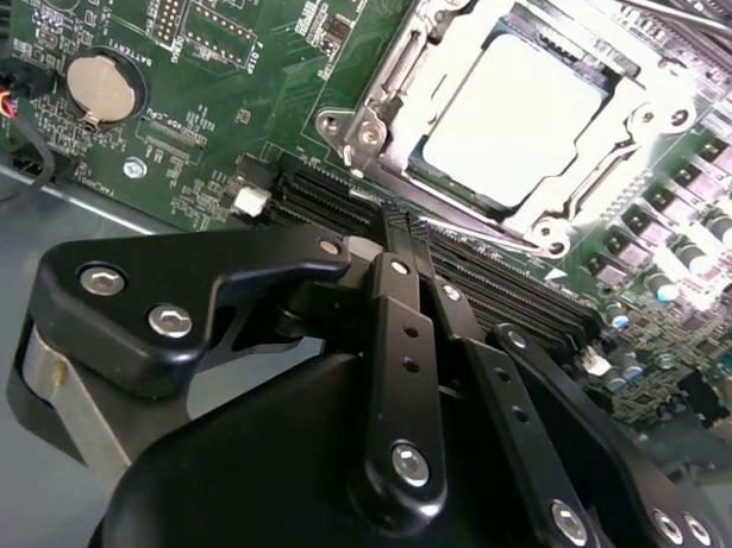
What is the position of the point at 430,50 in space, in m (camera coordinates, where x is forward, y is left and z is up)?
(0.131, -0.018, 0.063)

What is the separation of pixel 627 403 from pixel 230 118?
0.217 m

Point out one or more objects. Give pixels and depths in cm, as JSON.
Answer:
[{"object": "cpu", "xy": [514, 115], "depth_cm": 13.9}]

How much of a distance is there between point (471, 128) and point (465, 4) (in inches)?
1.33

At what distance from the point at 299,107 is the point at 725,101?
13.1cm

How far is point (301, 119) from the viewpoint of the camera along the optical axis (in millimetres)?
149

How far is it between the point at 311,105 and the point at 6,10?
0.099 metres

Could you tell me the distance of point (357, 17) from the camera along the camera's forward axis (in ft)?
0.433

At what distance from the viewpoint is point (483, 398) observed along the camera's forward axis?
85 millimetres

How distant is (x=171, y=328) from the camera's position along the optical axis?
0.230ft

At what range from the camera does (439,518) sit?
6.5 cm

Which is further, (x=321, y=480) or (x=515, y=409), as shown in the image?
(x=515, y=409)

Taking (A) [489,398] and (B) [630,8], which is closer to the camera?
(A) [489,398]

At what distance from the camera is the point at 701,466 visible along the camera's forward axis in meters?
0.199

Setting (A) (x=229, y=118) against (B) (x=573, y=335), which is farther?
(B) (x=573, y=335)

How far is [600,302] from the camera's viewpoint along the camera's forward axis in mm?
191

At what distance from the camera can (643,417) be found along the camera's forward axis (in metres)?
0.233

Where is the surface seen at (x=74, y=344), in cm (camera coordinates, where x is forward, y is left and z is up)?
(6.8, 4.3, -1.0)
